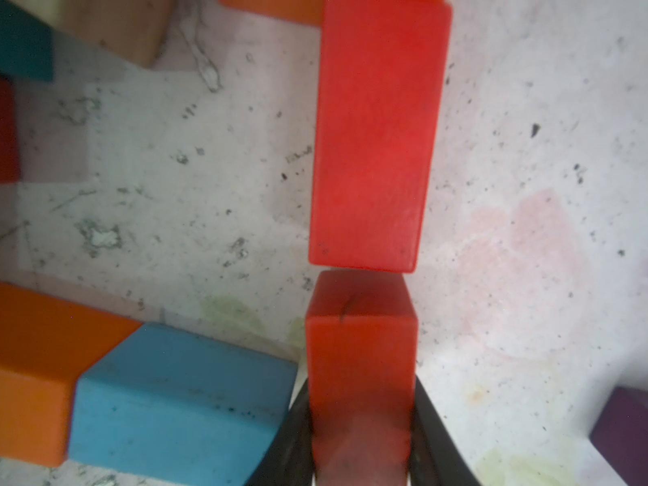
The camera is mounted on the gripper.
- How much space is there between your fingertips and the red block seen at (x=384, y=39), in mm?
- 97 mm
